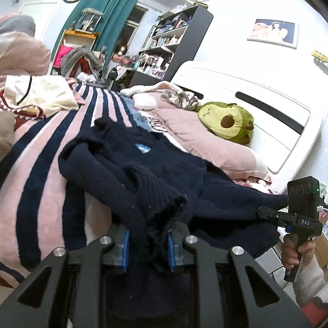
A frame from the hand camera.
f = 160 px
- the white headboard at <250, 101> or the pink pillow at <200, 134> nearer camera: pink pillow
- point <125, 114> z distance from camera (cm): 74.2
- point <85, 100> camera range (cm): 72.5
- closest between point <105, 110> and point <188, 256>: point <188, 256>
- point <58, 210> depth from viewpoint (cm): 16.6
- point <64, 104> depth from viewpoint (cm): 48.0
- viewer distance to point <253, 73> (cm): 81.2
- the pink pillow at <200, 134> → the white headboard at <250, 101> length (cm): 50.6
